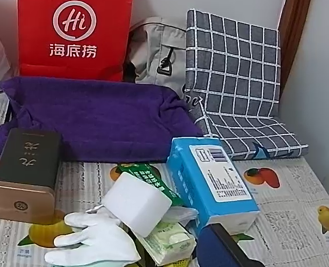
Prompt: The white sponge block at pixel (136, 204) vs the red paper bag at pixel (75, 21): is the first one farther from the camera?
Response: No

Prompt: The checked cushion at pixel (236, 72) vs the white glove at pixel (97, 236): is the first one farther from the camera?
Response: Yes

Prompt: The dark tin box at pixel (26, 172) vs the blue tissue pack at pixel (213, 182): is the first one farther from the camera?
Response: No

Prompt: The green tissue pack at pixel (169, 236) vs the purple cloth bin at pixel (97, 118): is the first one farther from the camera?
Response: No

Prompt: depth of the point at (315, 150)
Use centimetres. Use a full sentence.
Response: From where the picture was taken, the point at (315, 150) is about 81 centimetres away.

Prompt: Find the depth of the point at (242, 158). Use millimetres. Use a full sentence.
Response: The z-distance from the camera to the point at (242, 158) is 599 millimetres.

